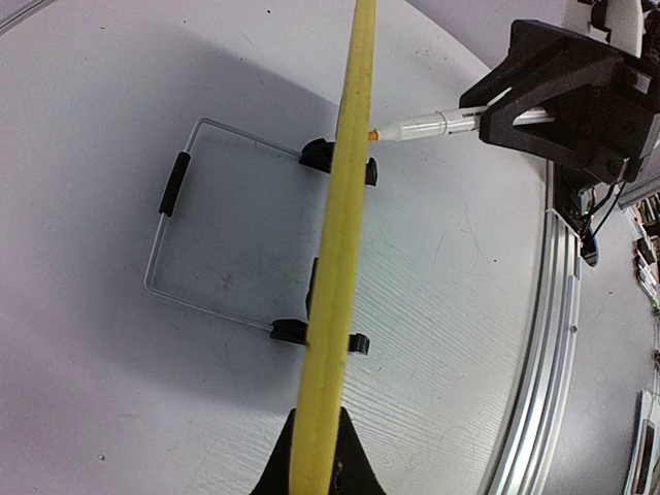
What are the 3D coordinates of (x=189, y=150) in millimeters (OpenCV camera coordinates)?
(-112, -77, 277)

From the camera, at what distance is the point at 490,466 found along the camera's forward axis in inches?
11.12

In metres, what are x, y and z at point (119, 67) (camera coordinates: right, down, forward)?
(-0.199, -0.171, 0.277)

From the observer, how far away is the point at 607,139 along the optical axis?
0.452ft

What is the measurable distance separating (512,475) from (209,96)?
1.631ft

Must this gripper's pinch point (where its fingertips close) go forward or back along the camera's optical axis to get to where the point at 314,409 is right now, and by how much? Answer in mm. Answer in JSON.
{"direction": "back", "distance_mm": 38}

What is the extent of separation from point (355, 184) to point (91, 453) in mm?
248

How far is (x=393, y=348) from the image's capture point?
0.288 meters

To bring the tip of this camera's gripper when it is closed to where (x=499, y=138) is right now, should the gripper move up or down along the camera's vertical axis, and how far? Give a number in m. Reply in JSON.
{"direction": "up", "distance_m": 0.097}

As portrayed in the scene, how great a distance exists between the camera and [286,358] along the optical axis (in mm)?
251

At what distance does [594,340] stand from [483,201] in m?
0.298

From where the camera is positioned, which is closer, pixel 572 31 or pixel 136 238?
pixel 572 31

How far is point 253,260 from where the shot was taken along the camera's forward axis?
0.267 meters

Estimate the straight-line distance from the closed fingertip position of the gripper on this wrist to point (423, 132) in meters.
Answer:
0.106

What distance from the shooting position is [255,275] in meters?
0.264

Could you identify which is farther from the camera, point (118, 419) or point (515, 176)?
point (515, 176)

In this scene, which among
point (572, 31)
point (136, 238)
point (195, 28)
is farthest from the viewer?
point (195, 28)

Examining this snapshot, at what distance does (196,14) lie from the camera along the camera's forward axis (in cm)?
34.0

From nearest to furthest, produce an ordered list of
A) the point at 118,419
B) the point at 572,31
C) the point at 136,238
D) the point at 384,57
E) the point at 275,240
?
the point at 572,31 → the point at 118,419 → the point at 136,238 → the point at 275,240 → the point at 384,57

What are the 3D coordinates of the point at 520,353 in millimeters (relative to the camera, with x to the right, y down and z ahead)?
(231, 130, 348)

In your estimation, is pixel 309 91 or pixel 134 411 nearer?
pixel 134 411

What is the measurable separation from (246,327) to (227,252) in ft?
0.193

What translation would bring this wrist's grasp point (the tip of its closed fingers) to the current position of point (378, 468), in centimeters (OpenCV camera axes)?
(4.7, 13.5, 15.0)

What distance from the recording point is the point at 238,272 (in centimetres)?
26.0

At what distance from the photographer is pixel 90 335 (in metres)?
0.200

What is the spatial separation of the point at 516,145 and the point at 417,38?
0.468 meters

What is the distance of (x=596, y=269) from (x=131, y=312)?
664mm
